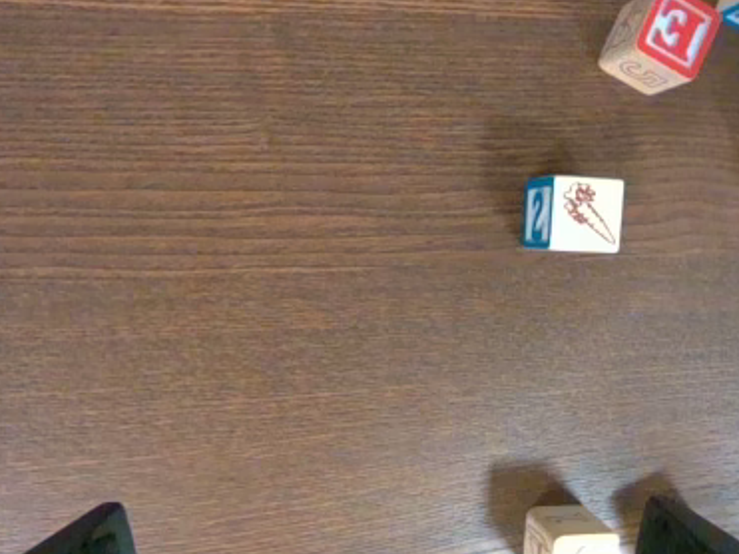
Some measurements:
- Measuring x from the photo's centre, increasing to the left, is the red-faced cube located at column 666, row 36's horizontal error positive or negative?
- negative
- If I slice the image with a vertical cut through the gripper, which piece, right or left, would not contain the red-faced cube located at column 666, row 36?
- left
